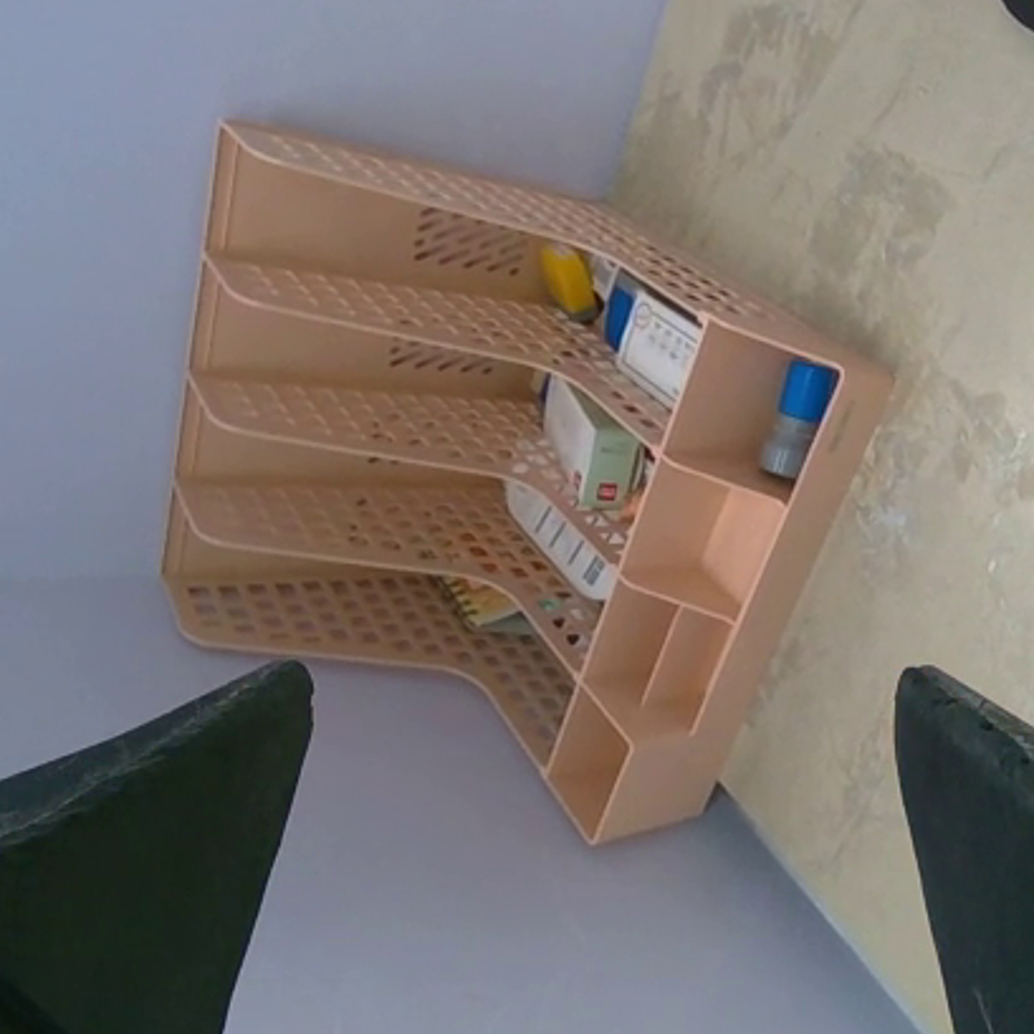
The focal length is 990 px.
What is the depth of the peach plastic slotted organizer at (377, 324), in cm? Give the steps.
Physical span ≈ 42.0 cm
Opposite edges: (192, 341), (789, 610)
Apparent span = √((789 − 192)² + (610 − 341)²) = 655 px
Depth = focal length × physical span / apparent span = 990 × 42.0 / 655 = 63.5 cm
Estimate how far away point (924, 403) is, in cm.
52.3
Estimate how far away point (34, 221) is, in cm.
55.9
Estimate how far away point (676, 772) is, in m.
0.624
